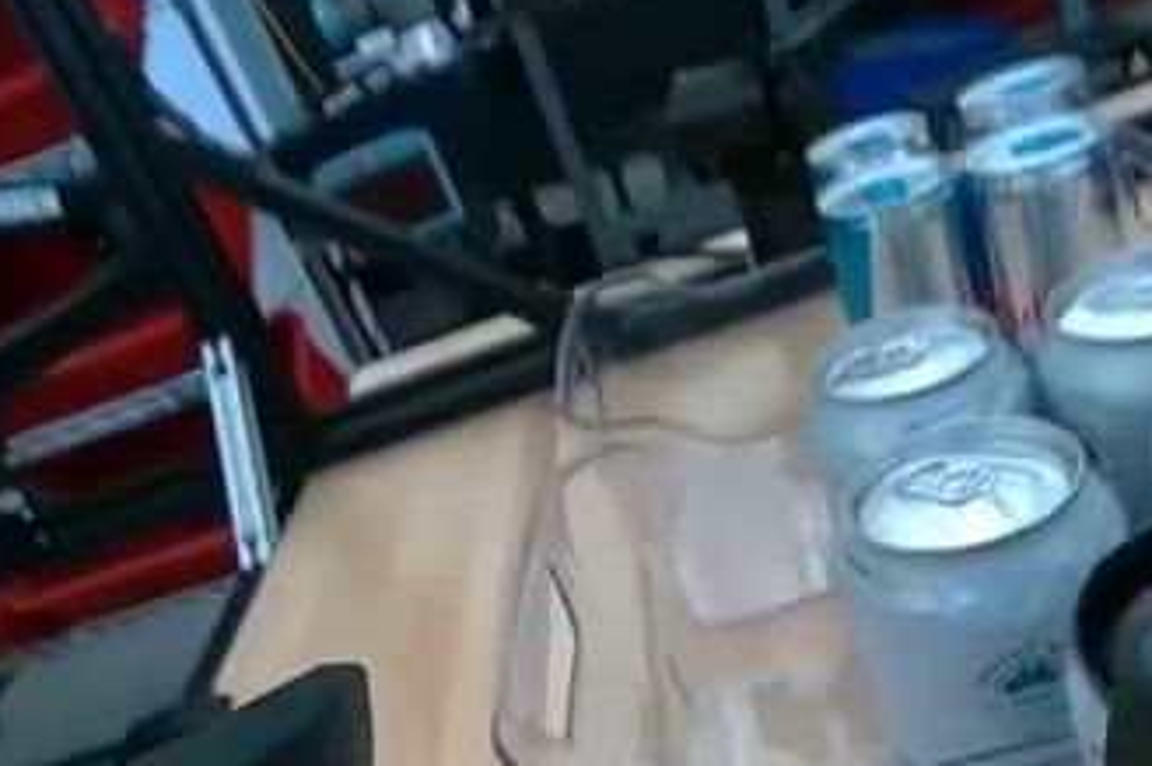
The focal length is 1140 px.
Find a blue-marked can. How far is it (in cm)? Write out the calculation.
Pixel: (891, 218)
Opposite edges: (831, 247), (959, 225)
Size in the image = sqrt((959 - 831)^2 + (247 - 225)^2) = 130 px
True size ≈ 4.7 cm
Distance from the camera = focal length * true size / size in the image = 1140 * 4.7 / 130 = 41.2 cm
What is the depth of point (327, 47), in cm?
296.3
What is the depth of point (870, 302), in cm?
43.3
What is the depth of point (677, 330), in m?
0.740
